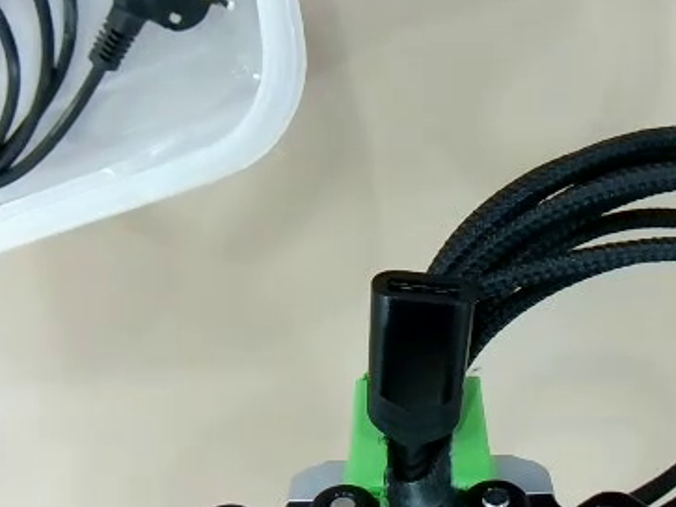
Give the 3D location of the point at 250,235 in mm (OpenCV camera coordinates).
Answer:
(-42, -8, 318)

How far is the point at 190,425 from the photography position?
34.9 cm

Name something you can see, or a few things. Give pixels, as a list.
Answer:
- clear plastic bin [229, 144]

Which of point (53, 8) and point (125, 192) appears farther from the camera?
point (53, 8)

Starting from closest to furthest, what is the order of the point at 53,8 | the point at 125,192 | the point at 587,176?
the point at 587,176 → the point at 125,192 → the point at 53,8

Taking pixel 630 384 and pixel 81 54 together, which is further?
pixel 630 384

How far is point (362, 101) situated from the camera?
0.297 meters

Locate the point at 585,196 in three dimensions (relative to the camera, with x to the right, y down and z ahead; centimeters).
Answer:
(4.6, -1.1, 12.1)

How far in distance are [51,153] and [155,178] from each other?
0.131 metres

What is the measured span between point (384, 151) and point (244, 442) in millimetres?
168

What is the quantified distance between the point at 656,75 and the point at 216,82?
0.659 ft

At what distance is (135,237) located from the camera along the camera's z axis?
32.4cm

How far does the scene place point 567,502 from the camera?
0.342 metres

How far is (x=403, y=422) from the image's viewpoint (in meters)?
0.124

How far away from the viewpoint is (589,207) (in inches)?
4.82

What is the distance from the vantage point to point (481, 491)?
4.10 inches

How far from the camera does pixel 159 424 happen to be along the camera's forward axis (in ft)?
1.150
